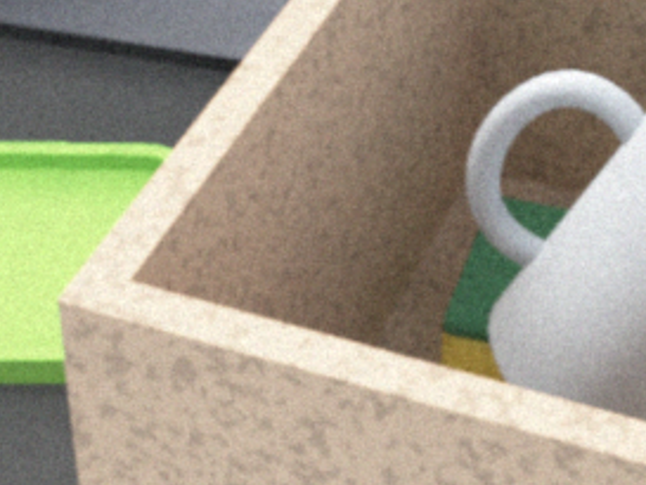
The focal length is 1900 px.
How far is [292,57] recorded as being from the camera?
52.4 centimetres

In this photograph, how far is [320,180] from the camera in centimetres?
57.3

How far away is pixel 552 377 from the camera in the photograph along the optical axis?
0.550 m

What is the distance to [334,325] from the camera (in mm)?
626

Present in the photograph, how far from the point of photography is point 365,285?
2.129 feet

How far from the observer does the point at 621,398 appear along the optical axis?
1.778 feet
